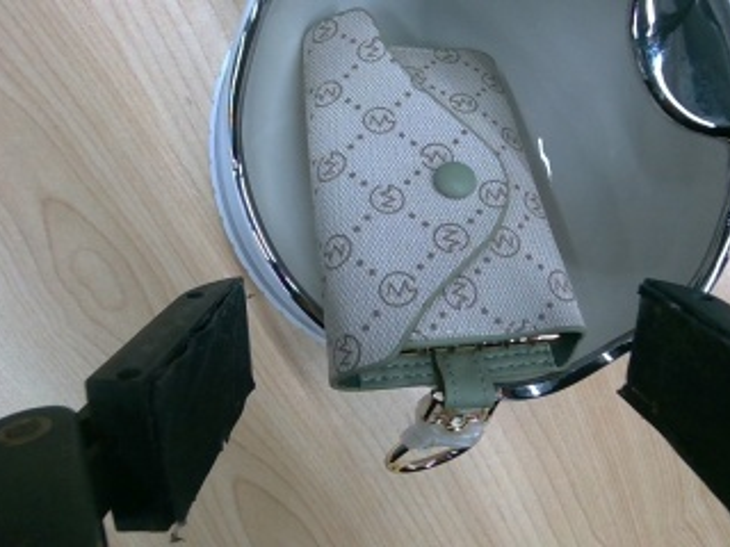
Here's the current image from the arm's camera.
Checking point column 480, row 511 against the pouch at pixel column 427, row 192, the one with less depth is the pouch at pixel column 427, row 192.
Along the camera's viewing axis, the white round dish at pixel column 245, row 206 is 125 mm out.
Of the gold clasp at pixel column 432, row 441 and point column 124, row 413, the one farther from the camera is the gold clasp at pixel column 432, row 441.
In this image, the depth of point column 268, row 33 is roughly 120 mm.
